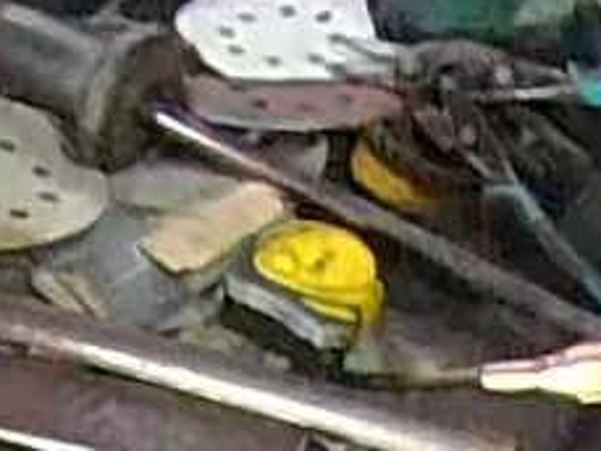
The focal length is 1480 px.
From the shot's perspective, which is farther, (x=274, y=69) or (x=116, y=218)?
(x=274, y=69)

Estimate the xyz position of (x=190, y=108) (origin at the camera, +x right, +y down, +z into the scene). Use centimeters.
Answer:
(-5.9, -6.3, 80.3)

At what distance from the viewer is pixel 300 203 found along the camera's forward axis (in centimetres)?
76.9

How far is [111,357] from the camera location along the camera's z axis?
2.264 feet

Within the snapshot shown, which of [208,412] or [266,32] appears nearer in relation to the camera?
[208,412]

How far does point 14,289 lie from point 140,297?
6.0 centimetres

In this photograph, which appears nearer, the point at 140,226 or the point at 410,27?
the point at 140,226

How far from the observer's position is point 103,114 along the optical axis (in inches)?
30.21

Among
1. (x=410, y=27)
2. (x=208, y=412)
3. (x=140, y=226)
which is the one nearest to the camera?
(x=208, y=412)

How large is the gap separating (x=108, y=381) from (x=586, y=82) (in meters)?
0.29

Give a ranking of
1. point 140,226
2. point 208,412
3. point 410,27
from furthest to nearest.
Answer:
point 410,27
point 140,226
point 208,412

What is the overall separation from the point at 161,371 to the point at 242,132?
161 mm

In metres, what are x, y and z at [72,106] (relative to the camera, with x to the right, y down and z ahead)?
(-0.124, -0.065, 0.812)

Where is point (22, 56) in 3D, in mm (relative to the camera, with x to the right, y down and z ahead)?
(-157, -95, 841)

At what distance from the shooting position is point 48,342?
69.4 cm

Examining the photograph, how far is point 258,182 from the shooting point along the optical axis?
777 mm

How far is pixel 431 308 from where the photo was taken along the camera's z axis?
0.74 metres

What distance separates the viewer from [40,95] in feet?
2.77

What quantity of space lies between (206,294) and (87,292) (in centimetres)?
5.7

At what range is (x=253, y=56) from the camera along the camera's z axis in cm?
87.0

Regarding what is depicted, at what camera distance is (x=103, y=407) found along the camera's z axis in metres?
0.68

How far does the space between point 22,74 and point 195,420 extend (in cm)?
26.7

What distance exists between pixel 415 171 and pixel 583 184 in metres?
0.09
